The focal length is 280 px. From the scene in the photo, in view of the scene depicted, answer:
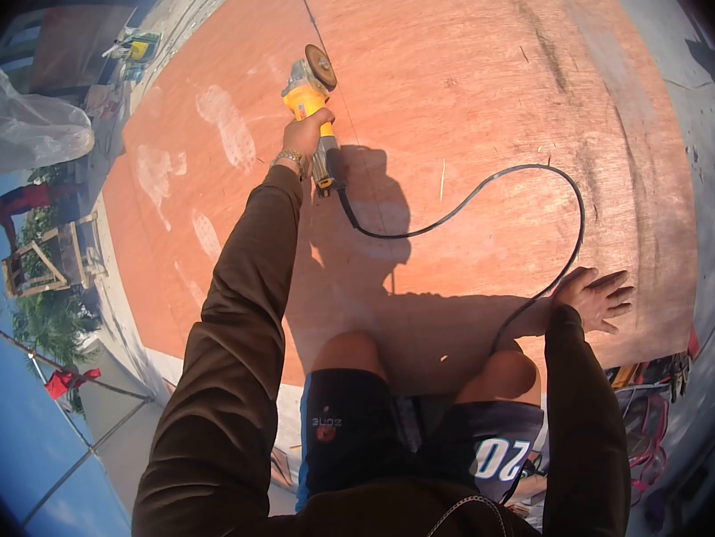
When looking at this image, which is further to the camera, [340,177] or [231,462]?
[340,177]

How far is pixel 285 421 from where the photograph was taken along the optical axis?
0.927 metres

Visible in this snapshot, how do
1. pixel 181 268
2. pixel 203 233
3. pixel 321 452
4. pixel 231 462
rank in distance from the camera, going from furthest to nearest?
1. pixel 181 268
2. pixel 203 233
3. pixel 321 452
4. pixel 231 462

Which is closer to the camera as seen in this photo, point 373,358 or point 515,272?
point 515,272

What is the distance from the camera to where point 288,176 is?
36.6 cm

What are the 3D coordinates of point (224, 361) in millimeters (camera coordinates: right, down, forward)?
(-111, 78, 201)

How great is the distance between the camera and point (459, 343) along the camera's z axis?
0.516m

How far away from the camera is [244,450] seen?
152mm

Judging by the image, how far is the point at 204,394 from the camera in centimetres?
17.7

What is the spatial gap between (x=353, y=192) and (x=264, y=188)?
19.1 centimetres

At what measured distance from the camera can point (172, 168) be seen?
74.2 cm

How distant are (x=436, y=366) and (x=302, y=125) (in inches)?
20.95

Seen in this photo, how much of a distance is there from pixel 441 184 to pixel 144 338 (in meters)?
2.022

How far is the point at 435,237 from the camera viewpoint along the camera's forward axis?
0.464 m

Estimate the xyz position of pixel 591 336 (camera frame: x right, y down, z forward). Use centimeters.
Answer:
(47.4, 13.9, 39.2)

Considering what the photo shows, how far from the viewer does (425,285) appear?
1.638 feet

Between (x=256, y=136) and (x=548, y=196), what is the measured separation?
611mm

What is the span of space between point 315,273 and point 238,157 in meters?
0.348

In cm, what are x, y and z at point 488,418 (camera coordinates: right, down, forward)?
(20.7, 23.7, 35.0)

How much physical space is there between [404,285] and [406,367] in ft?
0.633

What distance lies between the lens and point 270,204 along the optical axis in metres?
0.328

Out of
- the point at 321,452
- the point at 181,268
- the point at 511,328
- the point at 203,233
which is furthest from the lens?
the point at 181,268

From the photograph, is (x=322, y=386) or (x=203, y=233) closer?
(x=322, y=386)
